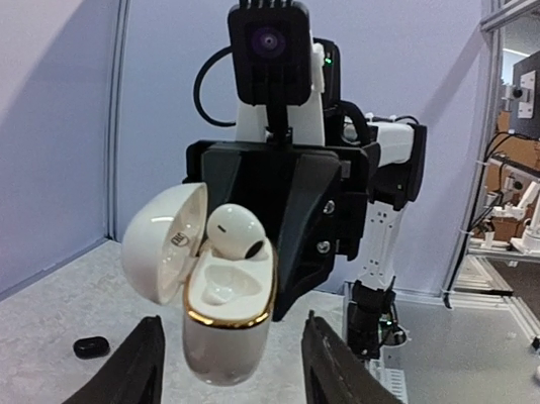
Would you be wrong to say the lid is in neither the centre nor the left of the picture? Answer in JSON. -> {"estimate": "yes"}
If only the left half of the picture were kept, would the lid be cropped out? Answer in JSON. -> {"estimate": "no"}
